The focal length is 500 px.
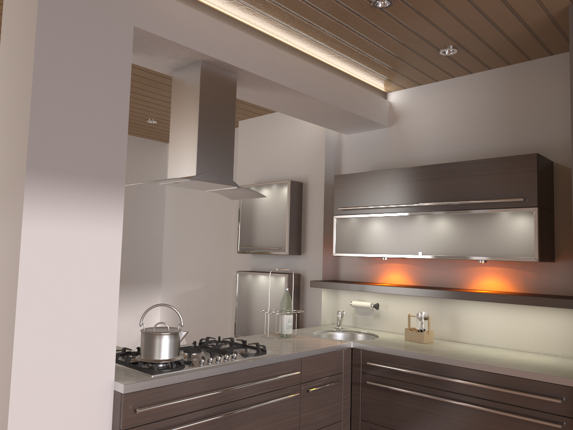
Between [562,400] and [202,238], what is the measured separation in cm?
363

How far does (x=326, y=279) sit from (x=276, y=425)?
1.48 m

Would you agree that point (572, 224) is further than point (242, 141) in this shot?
No

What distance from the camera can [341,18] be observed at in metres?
2.63

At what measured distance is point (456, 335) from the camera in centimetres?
328

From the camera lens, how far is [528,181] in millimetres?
2756

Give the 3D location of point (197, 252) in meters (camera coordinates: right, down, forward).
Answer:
(-0.94, 0.39, 5.23)

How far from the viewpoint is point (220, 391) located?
232cm

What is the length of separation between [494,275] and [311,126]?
183 cm

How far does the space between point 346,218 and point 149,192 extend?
2.80 meters

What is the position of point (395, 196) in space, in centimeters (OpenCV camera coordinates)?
(73, -12, 332)

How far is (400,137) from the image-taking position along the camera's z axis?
3687 mm

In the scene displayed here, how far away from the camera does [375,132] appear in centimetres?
384

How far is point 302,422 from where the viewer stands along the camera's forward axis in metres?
2.79

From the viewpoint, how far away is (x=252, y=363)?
2.53 metres

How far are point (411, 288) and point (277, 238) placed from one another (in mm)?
1232

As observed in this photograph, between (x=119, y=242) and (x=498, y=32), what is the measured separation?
2273mm

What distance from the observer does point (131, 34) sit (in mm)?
2171

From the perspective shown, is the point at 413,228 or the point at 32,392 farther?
the point at 413,228

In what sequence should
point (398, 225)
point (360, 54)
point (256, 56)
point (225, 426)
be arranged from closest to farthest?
point (225, 426) → point (256, 56) → point (360, 54) → point (398, 225)

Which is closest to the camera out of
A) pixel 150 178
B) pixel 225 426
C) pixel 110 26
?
pixel 110 26

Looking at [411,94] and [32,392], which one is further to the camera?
[411,94]

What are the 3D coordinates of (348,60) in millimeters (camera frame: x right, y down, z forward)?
(399, -991, 3177)
